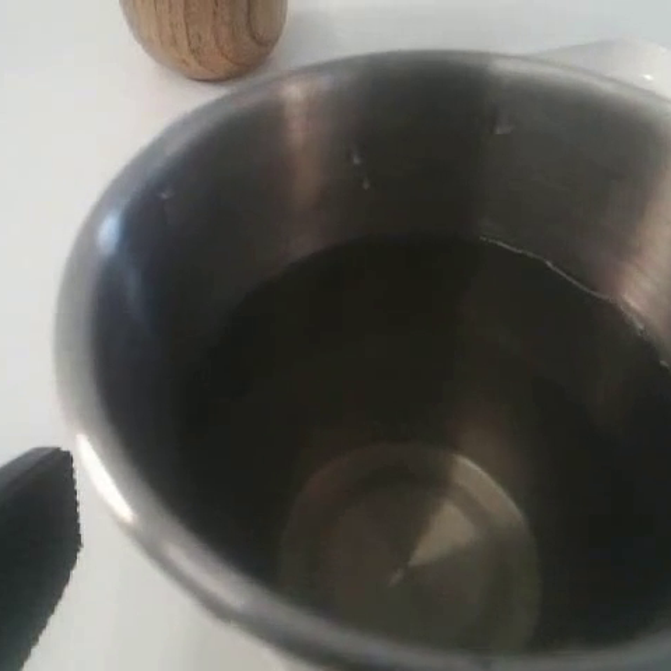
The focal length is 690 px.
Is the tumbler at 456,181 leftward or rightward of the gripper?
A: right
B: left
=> A: right
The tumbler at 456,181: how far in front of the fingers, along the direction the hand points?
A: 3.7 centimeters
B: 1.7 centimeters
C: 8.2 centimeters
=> B: 1.7 centimeters
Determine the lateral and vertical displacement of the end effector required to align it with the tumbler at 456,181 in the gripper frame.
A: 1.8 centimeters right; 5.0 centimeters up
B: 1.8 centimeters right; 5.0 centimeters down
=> A: 1.8 centimeters right; 5.0 centimeters up
